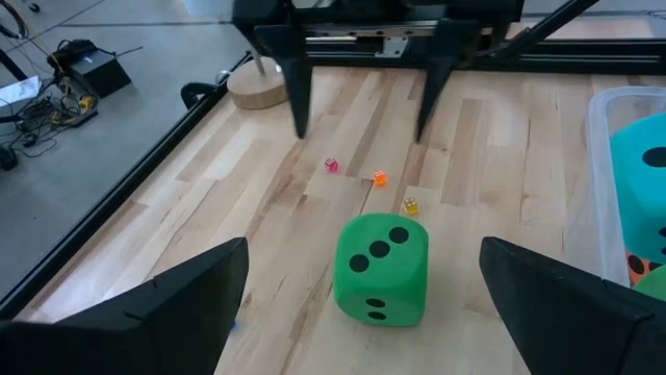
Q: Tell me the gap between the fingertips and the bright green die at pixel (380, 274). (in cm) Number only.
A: 17.1
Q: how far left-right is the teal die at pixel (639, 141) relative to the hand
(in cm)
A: 19.2 right
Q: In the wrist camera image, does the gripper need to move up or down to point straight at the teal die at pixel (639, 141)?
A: up
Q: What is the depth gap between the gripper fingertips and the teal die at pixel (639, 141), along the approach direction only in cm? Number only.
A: 12.5
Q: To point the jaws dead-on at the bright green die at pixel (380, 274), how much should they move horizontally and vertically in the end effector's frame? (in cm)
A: 2.5 right, then 10.1 down
